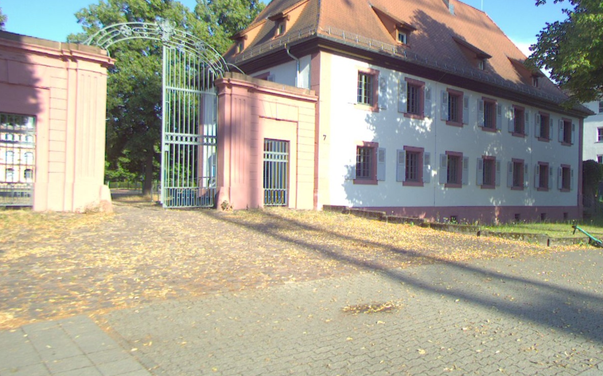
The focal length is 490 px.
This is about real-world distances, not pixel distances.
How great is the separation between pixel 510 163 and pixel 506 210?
255 centimetres

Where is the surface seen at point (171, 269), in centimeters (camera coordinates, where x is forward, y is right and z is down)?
(748, -190, 117)

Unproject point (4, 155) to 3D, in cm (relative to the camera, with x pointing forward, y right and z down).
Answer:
(1323, -756, -80)

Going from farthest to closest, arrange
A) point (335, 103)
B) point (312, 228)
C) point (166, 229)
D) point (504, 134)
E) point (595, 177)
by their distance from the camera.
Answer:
point (595, 177), point (504, 134), point (335, 103), point (312, 228), point (166, 229)

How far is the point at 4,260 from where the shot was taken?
7.85 meters

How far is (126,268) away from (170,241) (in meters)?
2.68

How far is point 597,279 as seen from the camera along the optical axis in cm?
781

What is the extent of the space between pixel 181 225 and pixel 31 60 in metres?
6.01

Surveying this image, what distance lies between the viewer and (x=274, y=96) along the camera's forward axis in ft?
58.9

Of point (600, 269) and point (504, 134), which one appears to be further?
point (504, 134)

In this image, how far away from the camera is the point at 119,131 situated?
34.1 meters

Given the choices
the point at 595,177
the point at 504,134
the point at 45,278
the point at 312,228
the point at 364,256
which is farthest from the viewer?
the point at 595,177

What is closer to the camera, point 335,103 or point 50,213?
point 50,213

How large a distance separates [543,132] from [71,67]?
2657 centimetres

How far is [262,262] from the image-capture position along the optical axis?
8.22m

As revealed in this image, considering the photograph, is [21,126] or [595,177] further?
[595,177]

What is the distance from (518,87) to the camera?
1027 inches

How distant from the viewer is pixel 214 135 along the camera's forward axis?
17.0 m

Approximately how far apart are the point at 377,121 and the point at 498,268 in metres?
12.8

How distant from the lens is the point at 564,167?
30704 mm

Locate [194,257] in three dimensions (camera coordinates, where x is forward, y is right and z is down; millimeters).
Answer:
(8554, -1797, 1130)

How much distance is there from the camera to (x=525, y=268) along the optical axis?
866 cm

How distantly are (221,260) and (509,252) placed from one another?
20.6ft
